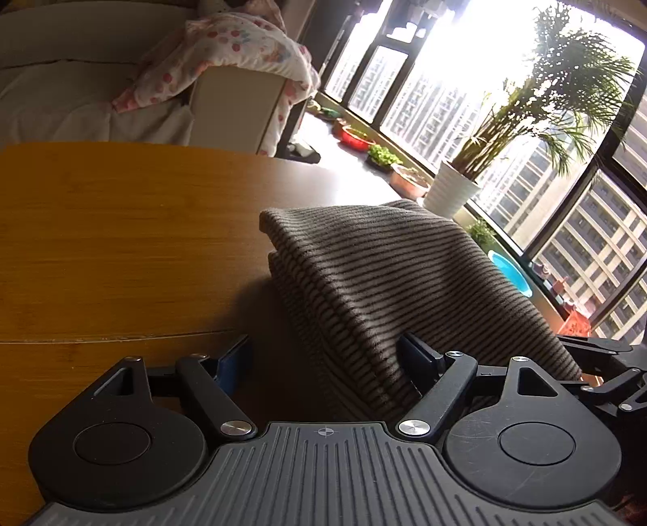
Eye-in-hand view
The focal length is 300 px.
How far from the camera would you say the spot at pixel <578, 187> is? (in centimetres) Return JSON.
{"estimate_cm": 138.5}
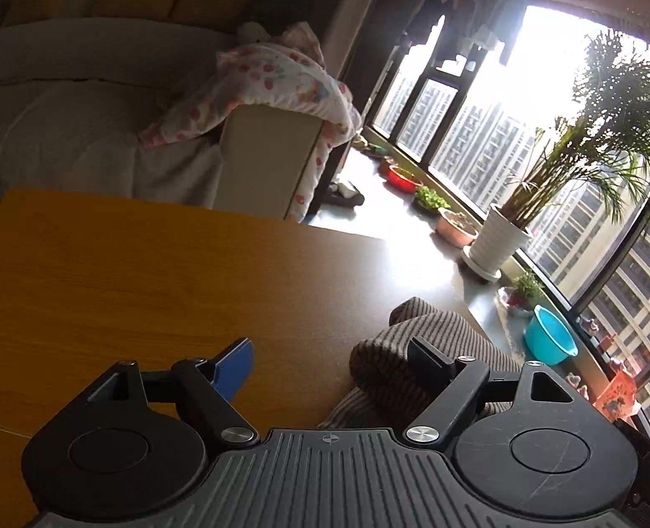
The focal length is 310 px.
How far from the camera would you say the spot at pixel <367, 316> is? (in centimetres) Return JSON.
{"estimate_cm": 30.6}
